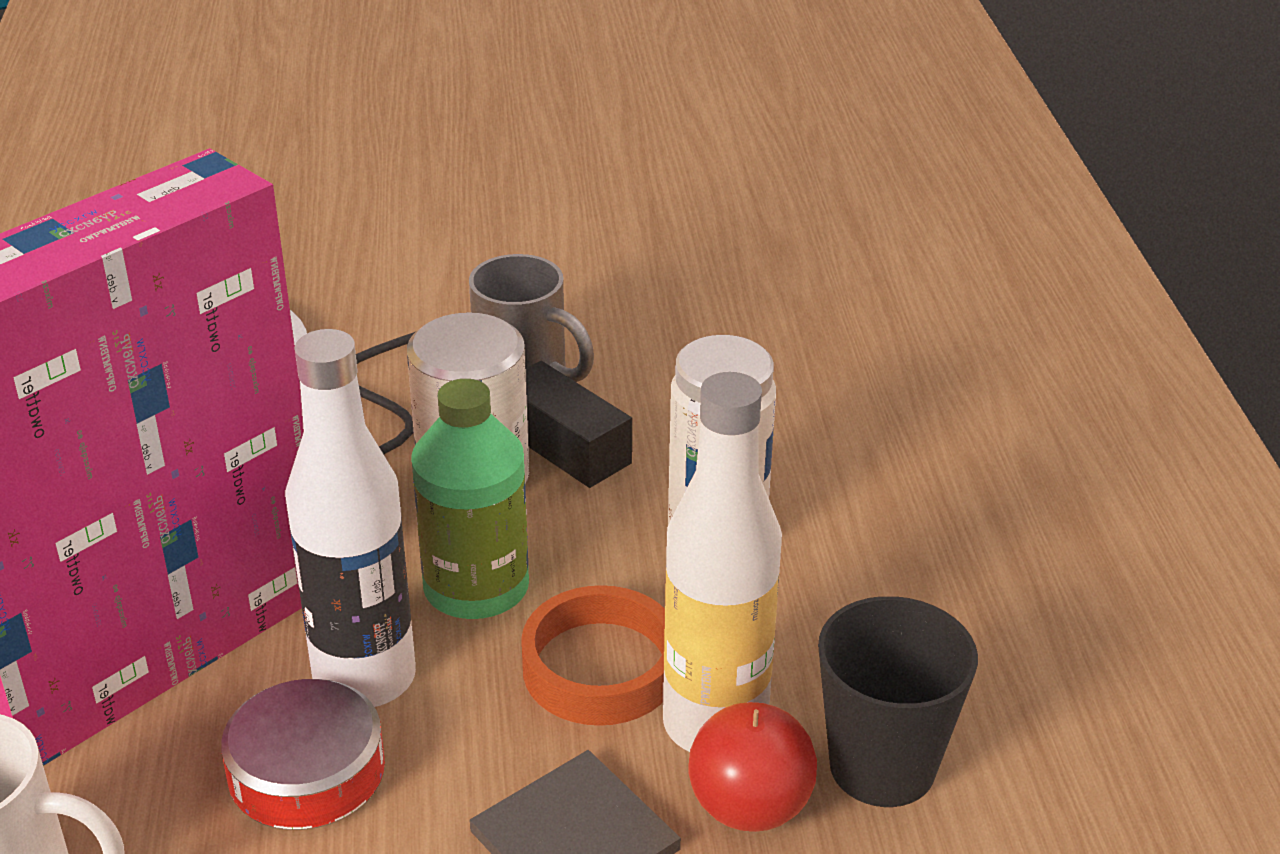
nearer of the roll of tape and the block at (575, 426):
the roll of tape
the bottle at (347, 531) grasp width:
0.058 meters
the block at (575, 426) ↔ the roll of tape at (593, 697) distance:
0.229 meters
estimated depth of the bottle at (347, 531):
0.927 meters
